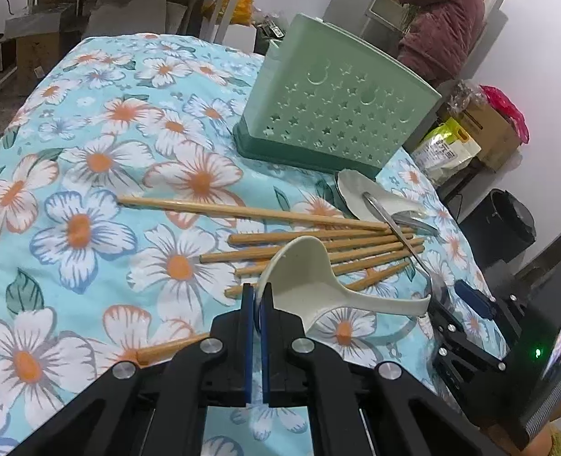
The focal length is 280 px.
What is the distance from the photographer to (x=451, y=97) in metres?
1.278

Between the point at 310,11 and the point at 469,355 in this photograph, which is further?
the point at 310,11

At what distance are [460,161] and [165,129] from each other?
4.802 feet

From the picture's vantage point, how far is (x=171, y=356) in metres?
0.124

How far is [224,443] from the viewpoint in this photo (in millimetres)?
106

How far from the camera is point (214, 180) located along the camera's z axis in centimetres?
19.4

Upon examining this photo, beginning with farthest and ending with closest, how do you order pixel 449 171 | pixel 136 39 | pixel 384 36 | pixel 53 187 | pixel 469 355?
pixel 384 36
pixel 449 171
pixel 136 39
pixel 469 355
pixel 53 187

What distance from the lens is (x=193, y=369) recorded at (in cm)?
6.5

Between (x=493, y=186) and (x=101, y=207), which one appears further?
(x=493, y=186)

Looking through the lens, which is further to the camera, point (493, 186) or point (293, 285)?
point (493, 186)

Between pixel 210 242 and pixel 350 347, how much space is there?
11.8cm

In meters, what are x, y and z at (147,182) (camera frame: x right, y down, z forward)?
(-0.090, -0.031, 0.173)

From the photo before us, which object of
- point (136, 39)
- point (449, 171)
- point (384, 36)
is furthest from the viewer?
point (384, 36)

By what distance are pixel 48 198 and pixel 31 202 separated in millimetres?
13

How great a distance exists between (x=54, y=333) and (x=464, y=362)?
10.81 inches

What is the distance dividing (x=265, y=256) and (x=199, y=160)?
0.272 ft

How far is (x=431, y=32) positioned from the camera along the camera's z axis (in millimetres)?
1036

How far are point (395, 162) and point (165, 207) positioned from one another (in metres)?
0.331

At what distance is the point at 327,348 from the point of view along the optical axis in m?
0.076

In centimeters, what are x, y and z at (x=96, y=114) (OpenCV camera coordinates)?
(-16.0, -10.1, 19.2)

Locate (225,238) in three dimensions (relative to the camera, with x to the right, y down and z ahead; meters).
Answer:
(-0.036, 0.007, 0.183)

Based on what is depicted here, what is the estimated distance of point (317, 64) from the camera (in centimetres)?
19.6

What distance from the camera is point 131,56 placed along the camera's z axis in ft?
0.894
